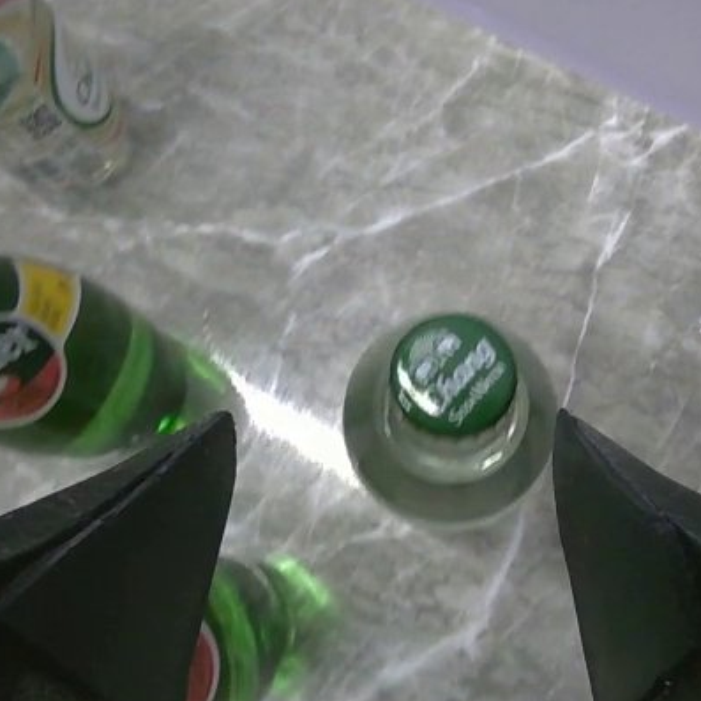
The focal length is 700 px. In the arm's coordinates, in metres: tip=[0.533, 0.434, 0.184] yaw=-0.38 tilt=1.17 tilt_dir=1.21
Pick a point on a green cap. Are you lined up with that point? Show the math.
Green cap: at (454, 375)
Where the gripper would land, going straight down: (390, 434)
Gap right in the picture ≈ 0.014 m
Gap up in the picture ≈ 0.010 m
Picture right, in the arm's axes = (cos(yaw), sin(yaw)) = (cos(-0.38), sin(-0.38)) = (0.929, -0.371)
Picture up, in the arm's axes = (-sin(yaw), cos(yaw)) = (0.371, 0.929)
Move = gap right * picture right + gap up * picture up = 0.014 * (0.929, -0.371) + 0.010 * (0.371, 0.929) = (0.017, 0.004) m
New position = tip + move = (0.533, 0.434) + (0.017, 0.004) = (0.550, 0.438) m
Distance to move = sqrt(0.017^2 + 0.004^2) = 0.017 m
Lined up (within 0.02 m)? 0.017 < 0.02, so yes
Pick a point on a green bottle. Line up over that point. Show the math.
Green bottle: at (30, 357)
Where the gripper would land, going straight down: (390, 434)
Gap right in the picture ≈ -0.110 m
Gap up in the picture ≈ 0.029 m
Picture right, in the arm's axes = (cos(yaw), sin(yaw)) = (cos(-0.38), sin(-0.38)) = (0.929, -0.371)
Picture up, in the arm's axes = (-sin(yaw), cos(yaw)) = (0.371, 0.929)
Move = gap right * picture right + gap up * picture up = -0.110 * (0.929, -0.371) + 0.029 * (0.371, 0.929) = (-0.091, 0.068) m
New position = tip + move = (0.533, 0.434) + (-0.091, 0.068) = (0.442, 0.502) m
Distance to move = sqrt((-0.091)^2 + 0.068^2) = 0.114 m
Lined up already (within 0.02 m)? 0.114 >= 0.02, so no
